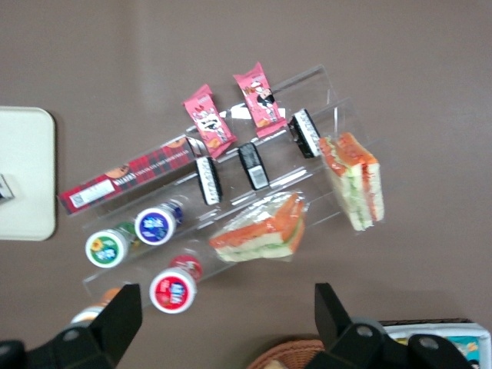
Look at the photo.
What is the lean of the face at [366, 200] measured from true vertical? 44°
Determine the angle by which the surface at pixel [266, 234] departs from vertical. 44°
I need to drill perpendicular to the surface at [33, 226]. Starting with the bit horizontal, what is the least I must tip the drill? 89°
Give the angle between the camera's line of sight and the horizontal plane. 87°
